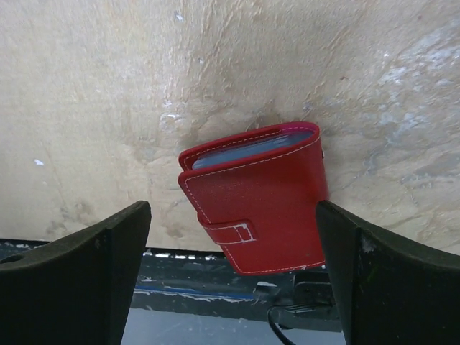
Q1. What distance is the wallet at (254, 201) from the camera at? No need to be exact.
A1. 15cm

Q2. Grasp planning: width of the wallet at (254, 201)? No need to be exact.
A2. 7cm

